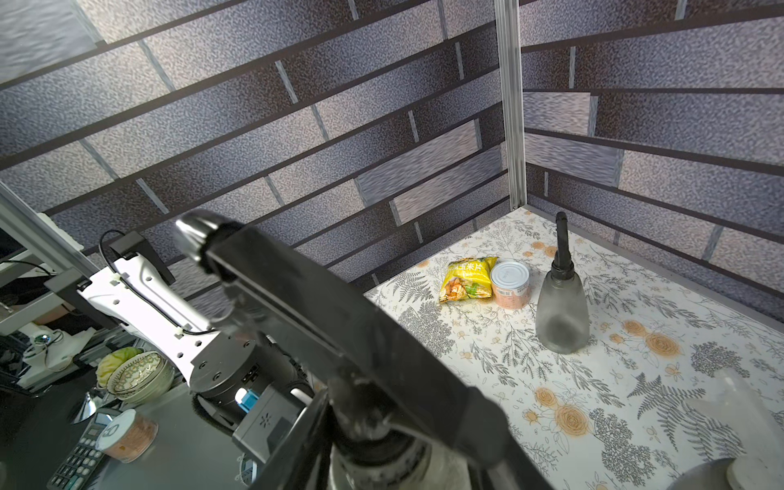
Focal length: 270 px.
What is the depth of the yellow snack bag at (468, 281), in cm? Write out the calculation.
Actual size ~ 9.0 cm
Edge pixels: (466, 258), (470, 297)
Apparent size = sqrt((470 - 466)**2 + (297 - 258)**2) = 39 px
Depth = focal length * actual size / apparent size = 270 * 9.0 / 39 = 62.3 cm
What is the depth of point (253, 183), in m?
0.590
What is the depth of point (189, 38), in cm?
45.9
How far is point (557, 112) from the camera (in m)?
0.636
